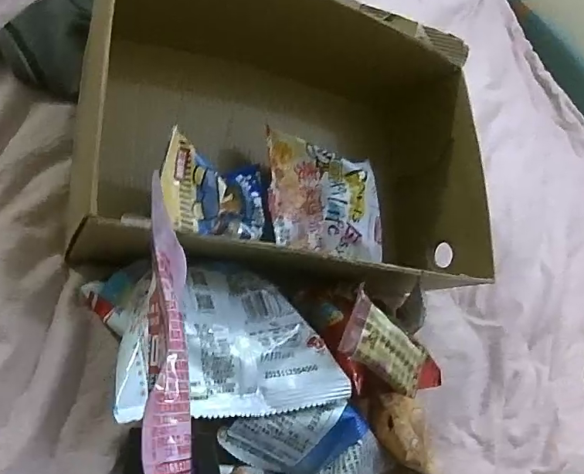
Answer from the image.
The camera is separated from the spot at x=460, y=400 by 355 mm.
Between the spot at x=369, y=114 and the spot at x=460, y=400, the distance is 259 mm.
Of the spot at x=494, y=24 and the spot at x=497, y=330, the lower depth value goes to the spot at x=497, y=330.
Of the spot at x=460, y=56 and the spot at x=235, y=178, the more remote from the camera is the spot at x=460, y=56.
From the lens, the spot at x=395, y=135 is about 430 mm away.
